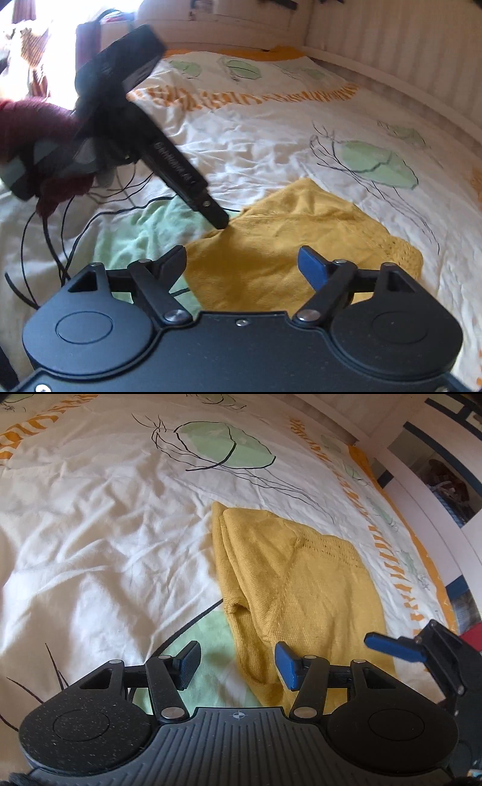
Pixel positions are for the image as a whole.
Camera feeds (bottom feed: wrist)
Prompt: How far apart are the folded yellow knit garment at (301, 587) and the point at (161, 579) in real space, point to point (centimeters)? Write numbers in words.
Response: thirteen centimetres

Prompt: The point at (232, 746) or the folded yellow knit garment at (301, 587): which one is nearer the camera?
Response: the point at (232, 746)

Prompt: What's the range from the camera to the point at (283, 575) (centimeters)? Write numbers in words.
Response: twenty-one centimetres

